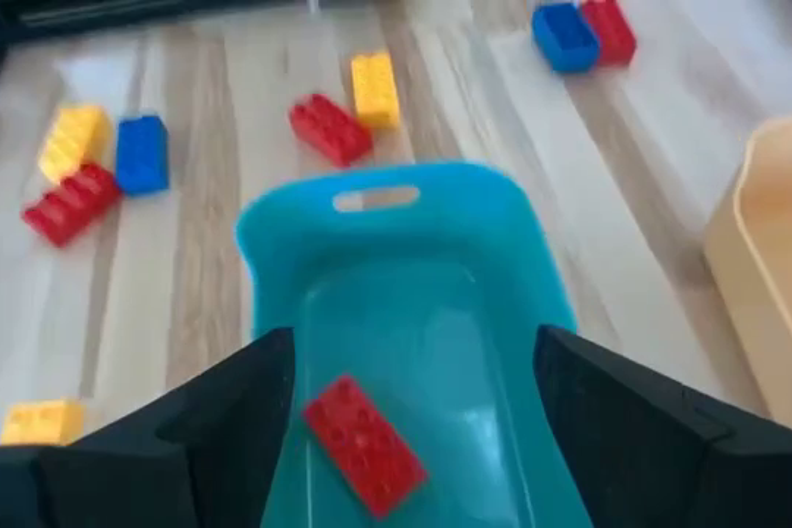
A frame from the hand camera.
> Working up from the photo's lower edge, would the blue block at (141, 166) be met sooner than the red block at (370, 453)?
No
> Ranked by vertical place in the image, with rank 1 nearest the top edge, which of the red block at (370, 453) or the blue block at (141, 166) has the higher-numbered rank?
The red block
> If the image were rotated 180 degrees, which side of the blue block at (141, 166) would the red block at (370, 453) be on, right or left?
Left
> Suppose the photo fades out column by column, beginning on the left. Is the orange bin at (770, 229) gone before the middle of the picture?
No
